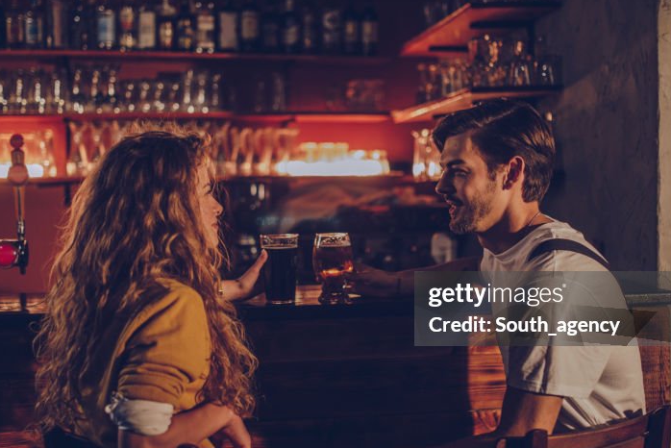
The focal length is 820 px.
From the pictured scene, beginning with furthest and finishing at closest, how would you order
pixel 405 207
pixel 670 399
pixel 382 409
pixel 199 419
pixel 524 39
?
1. pixel 405 207
2. pixel 524 39
3. pixel 670 399
4. pixel 382 409
5. pixel 199 419

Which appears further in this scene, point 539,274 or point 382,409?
point 382,409

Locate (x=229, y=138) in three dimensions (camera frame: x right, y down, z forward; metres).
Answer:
(-0.57, -0.46, 4.38)

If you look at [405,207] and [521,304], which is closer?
[521,304]

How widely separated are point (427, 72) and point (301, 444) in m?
2.66

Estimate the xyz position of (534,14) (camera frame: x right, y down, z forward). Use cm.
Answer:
(83, -87, 343)

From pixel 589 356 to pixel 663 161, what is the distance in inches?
51.4

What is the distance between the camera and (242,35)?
4.41m

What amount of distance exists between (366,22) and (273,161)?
95 cm

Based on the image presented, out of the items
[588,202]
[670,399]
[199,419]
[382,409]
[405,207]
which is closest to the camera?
[199,419]

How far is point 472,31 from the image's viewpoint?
3.79 metres

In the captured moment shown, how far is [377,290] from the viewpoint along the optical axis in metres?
2.03

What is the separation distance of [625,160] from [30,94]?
2.92 metres

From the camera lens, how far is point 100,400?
48.1 inches

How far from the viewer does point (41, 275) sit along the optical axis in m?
4.34

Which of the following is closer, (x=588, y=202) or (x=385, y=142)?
(x=588, y=202)

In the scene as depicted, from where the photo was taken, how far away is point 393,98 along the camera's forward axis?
489cm

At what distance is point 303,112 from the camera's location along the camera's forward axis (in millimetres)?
4450

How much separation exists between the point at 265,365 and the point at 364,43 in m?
3.01

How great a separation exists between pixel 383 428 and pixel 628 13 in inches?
63.1

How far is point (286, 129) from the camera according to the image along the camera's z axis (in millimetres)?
4513

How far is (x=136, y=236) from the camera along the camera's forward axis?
1.33 metres

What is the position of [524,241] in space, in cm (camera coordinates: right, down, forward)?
(37, 3, 163)
